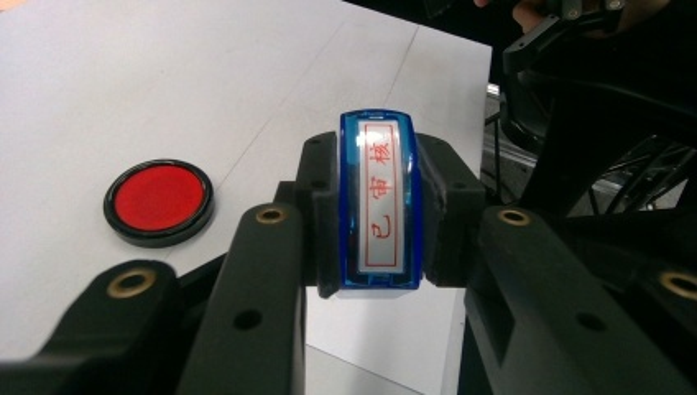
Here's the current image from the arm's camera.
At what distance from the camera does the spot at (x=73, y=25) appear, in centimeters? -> 36.3 cm.
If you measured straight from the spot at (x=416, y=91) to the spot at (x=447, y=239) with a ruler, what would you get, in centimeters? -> 33.8 cm.
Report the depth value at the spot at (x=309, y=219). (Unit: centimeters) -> 8.9 cm.
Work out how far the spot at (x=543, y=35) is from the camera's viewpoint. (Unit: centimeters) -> 23.6 cm.
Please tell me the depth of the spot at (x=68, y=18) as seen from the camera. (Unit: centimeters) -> 37.0 cm.
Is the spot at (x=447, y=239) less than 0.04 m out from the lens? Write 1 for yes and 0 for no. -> 0
